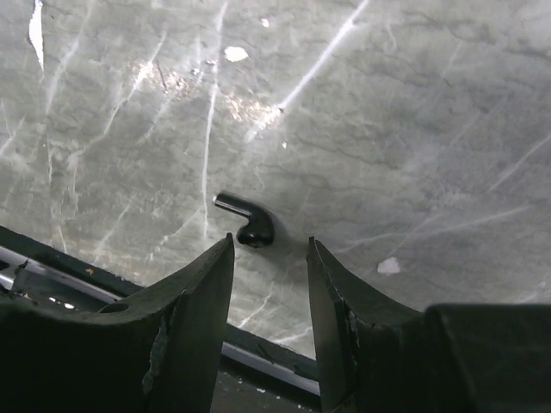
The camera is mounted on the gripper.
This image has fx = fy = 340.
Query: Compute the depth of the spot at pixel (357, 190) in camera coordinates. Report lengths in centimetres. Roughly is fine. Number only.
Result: 14
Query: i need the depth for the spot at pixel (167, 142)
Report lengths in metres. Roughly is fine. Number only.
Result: 0.15
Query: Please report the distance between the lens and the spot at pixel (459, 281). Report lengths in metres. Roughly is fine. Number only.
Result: 0.14
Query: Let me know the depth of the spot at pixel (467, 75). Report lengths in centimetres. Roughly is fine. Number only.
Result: 11
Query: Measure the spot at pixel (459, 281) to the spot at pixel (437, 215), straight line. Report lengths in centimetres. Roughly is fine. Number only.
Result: 3
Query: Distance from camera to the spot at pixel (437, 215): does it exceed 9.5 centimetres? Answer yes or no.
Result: Yes.
